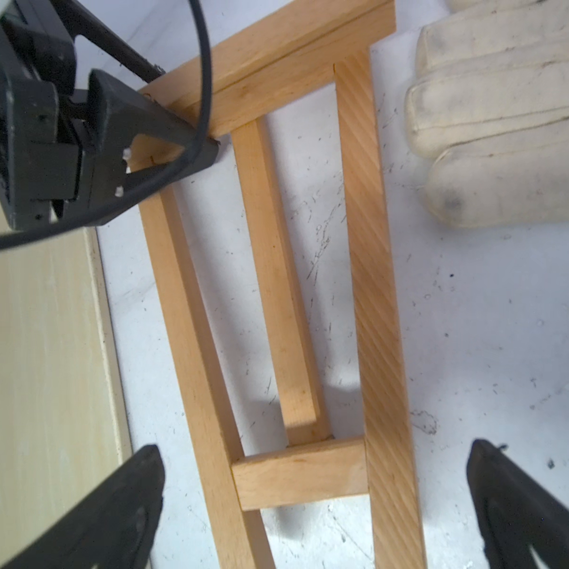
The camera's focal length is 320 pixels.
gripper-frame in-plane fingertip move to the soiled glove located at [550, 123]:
Right by 11cm; up by 8cm.
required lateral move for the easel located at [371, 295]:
Right.
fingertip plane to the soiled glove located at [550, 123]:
10cm.
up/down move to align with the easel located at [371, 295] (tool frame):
Up by 2cm.
